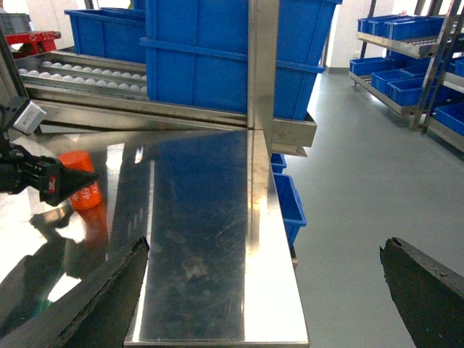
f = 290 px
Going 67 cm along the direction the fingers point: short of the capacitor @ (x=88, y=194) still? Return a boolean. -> false
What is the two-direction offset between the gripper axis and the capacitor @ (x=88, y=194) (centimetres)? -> 24.7 cm left, then 17.7 cm down
